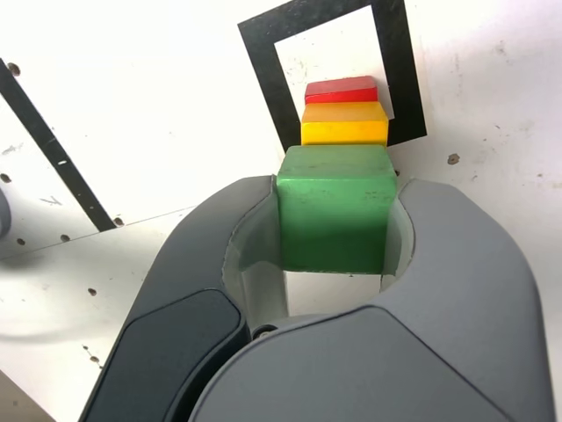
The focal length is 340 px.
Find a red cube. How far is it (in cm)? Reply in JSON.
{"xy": [342, 88], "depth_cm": 19.4}
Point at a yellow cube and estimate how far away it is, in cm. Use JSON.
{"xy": [344, 124], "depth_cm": 15.4}
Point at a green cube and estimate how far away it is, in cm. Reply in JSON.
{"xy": [335, 206], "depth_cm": 11.0}
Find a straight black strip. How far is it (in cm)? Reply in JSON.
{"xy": [43, 144], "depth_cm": 27.5}
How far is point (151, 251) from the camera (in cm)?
31.7
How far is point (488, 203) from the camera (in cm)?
25.0
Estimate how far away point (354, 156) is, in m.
0.127
